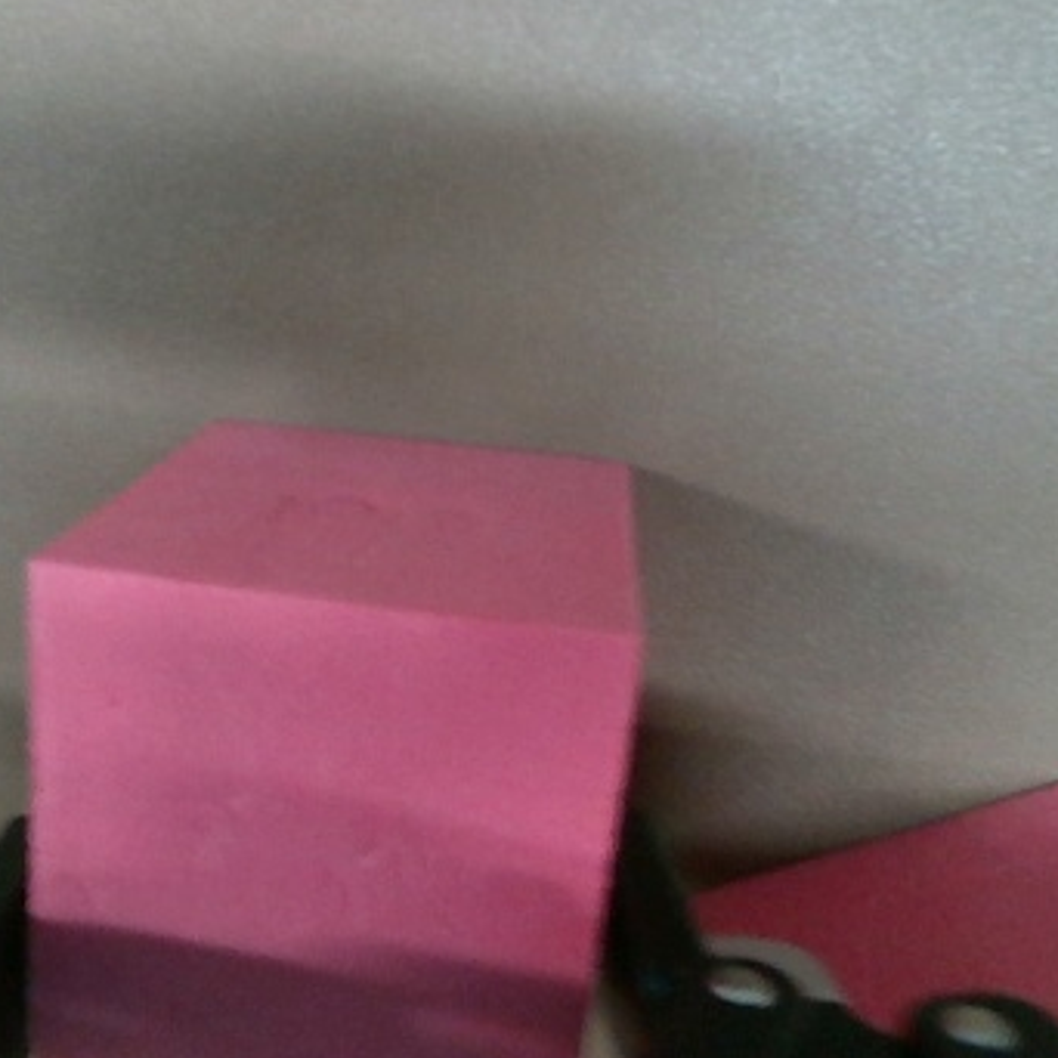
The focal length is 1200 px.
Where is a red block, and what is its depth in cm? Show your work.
Pixel: (335, 663)
Opposite edges: (31, 751), (616, 813)
Span in the image = √((616 - 31)² + (813 - 751)²) = 588 px
Physical span ≈ 5.4 cm
Depth = focal length × physical span / span in the image = 1200 × 5.4 / 588 = 11.0 cm
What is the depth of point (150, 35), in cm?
15.9
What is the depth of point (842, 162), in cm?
14.8
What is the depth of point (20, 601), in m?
0.180
